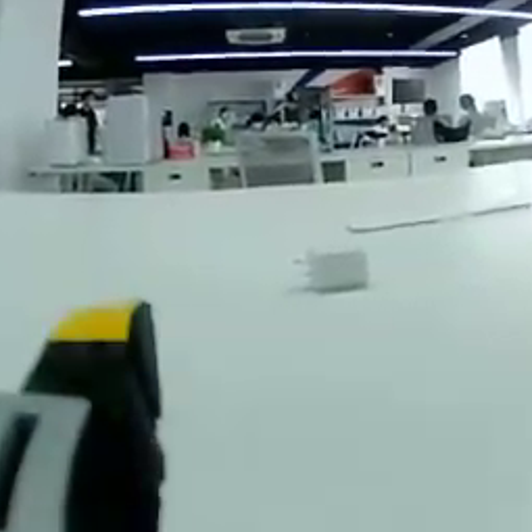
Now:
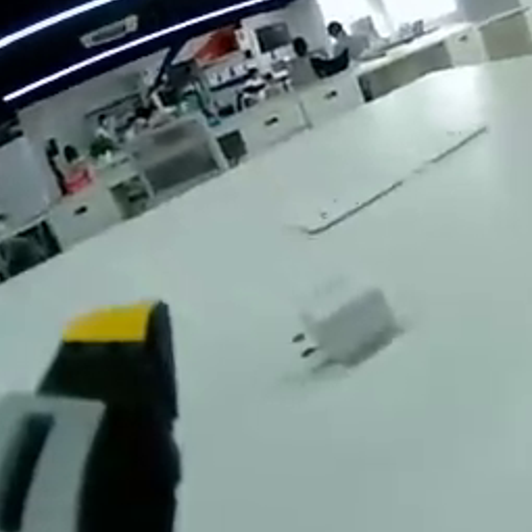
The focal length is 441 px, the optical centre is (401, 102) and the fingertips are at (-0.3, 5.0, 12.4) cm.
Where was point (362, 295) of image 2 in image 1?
[351, 252]
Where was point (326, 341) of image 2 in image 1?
[316, 271]
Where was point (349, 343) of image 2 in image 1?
[330, 282]
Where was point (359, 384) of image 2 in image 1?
[324, 306]
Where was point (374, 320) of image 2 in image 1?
[354, 274]
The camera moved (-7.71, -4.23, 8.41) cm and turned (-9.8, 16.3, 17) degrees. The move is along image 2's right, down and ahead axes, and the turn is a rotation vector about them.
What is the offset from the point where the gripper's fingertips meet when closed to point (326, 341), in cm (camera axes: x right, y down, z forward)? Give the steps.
Same point in image 1: (316, 271)
Lens distortion: too large to triangulate
Depth by eye ≈ 26.4 cm
Right of the camera ≈ -5.1 cm
Down from the camera ≈ 16.2 cm
Offset = (right, down, depth) − fingertips = (-5.1, 16.2, 26.4) − (-0.3, 5.0, 12.4) = (-4.8, 11.2, 14.0) cm
If I closed now, would that point be between the fingertips? no
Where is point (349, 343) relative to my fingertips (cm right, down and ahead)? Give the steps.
Same point in image 1: (330, 282)
Lens distortion: too large to triangulate
Depth by eye ≈ 27.2 cm
Right of the camera ≈ -3.6 cm
Down from the camera ≈ 16.8 cm
Offset = (right, down, depth) − fingertips = (-3.6, 16.8, 27.2) − (-0.3, 5.0, 12.4) = (-3.3, 11.8, 14.8) cm
If I closed now, would that point be between the fingertips? no
